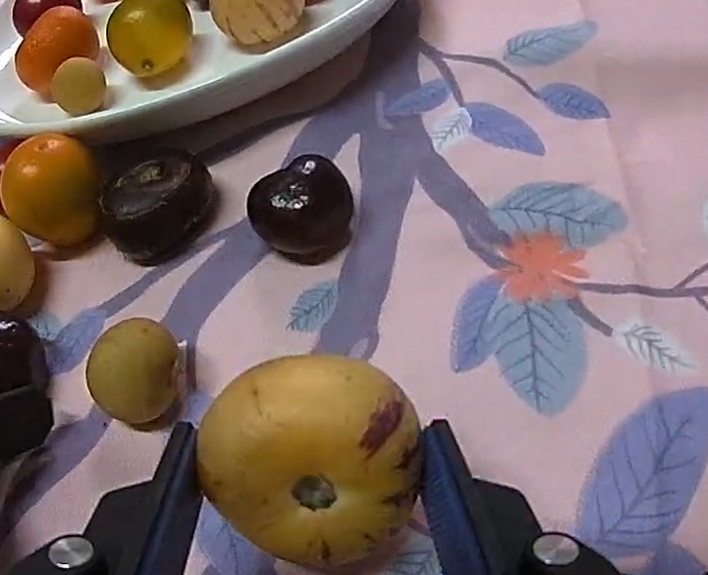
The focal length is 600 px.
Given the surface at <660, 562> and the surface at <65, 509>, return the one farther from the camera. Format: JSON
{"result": "surface at <65, 509>"}
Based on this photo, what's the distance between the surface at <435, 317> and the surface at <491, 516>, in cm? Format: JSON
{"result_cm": 8.2}
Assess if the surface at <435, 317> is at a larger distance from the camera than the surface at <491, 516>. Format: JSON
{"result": true}
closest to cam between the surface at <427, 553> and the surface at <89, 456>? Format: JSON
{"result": "surface at <427, 553>"}
